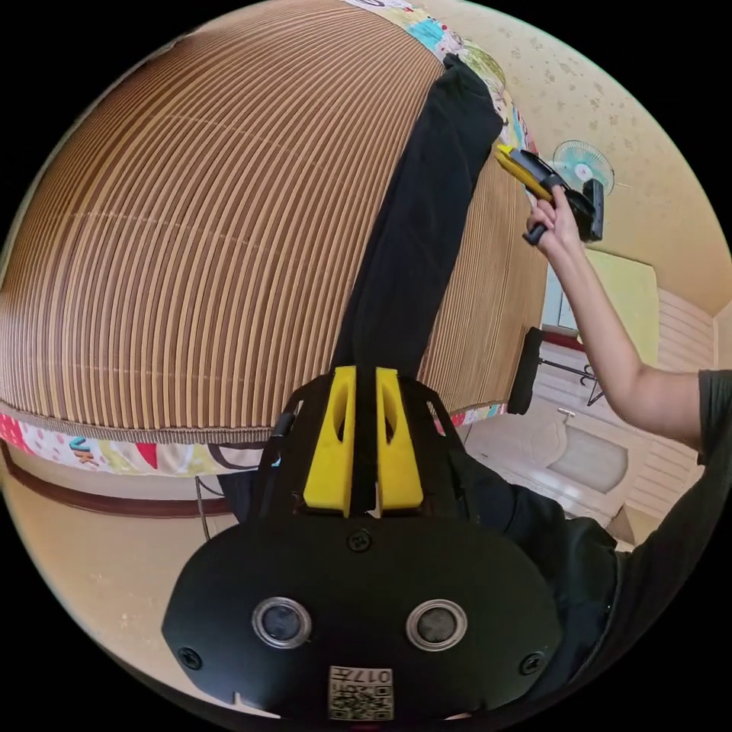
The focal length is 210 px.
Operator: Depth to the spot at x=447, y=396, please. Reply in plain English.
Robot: Somewhere near 0.4 metres.
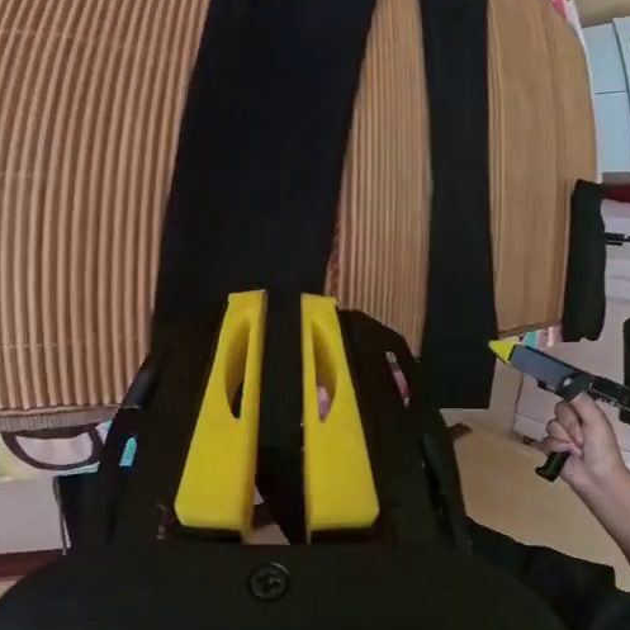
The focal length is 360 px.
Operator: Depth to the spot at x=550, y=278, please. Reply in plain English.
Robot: Somewhere near 0.7 metres.
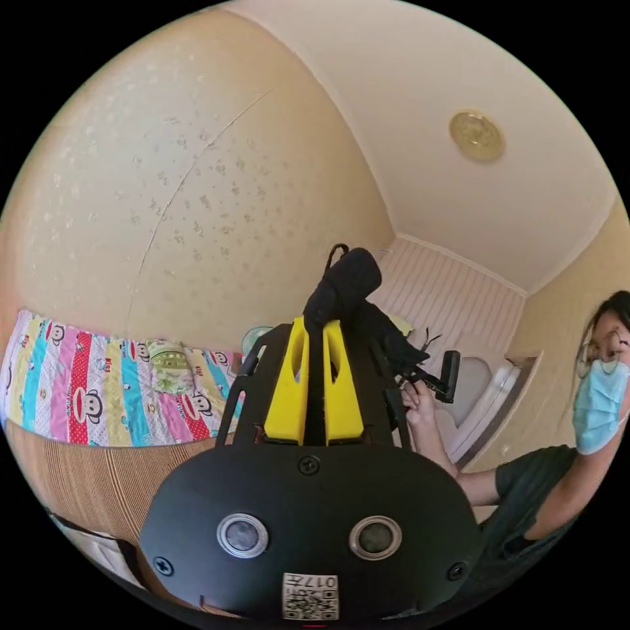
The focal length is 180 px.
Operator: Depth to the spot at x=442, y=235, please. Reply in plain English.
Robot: Somewhere near 2.4 metres.
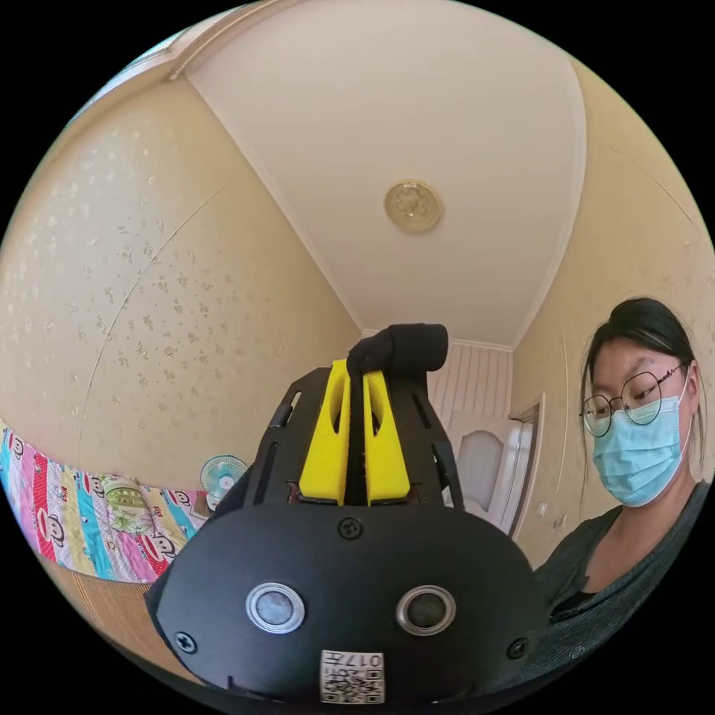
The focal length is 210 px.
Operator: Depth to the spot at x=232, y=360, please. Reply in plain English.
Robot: Somewhere near 1.7 metres.
